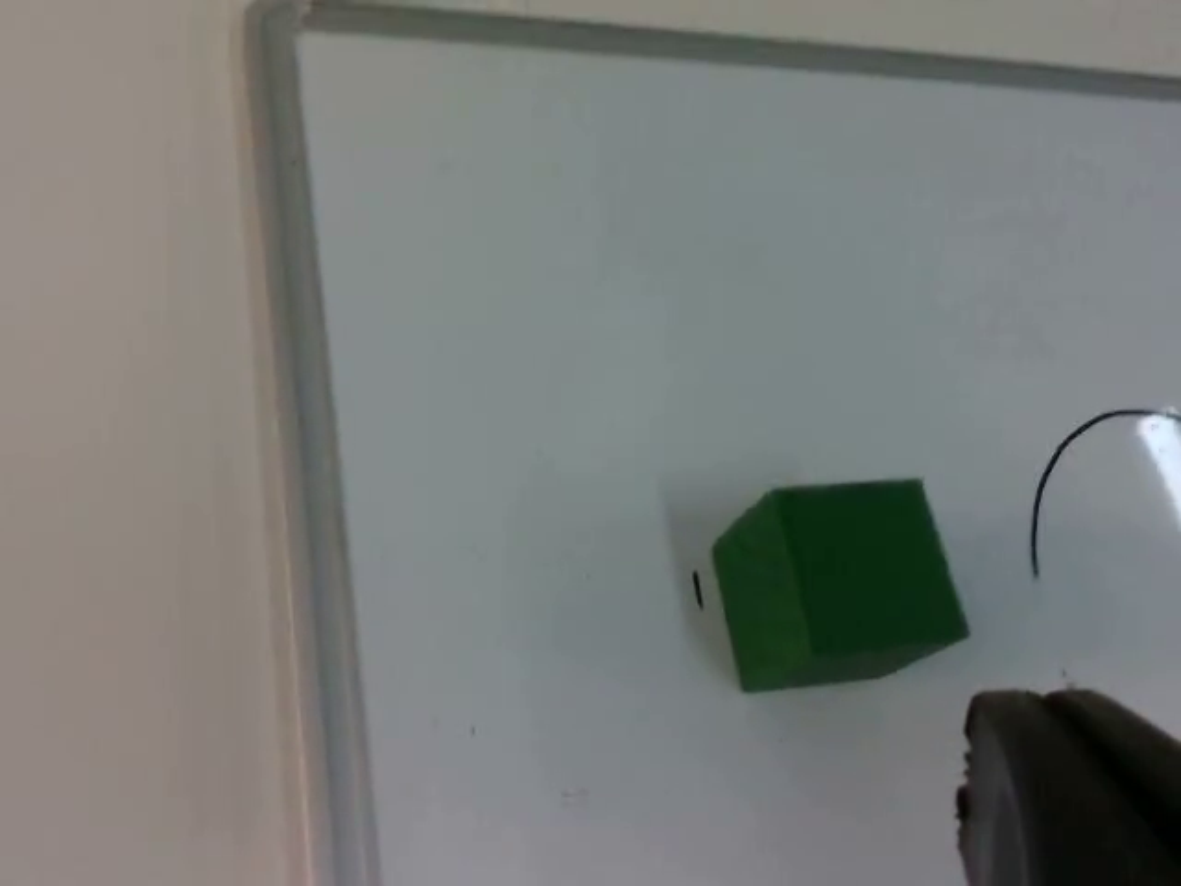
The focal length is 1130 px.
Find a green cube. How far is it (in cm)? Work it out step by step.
Pixel: (840, 584)
Edges: (721, 606), (945, 557)
Size in pixels = √((945 - 721)² + (606 - 557)²) = 229 px
Physical size ≈ 6.9 cm
Depth = focal length × physical size / size in pixels = 1130 × 6.9 / 229 = 34.0 cm
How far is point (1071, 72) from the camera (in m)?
0.534
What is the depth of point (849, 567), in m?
0.313
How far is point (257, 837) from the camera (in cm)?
29.0
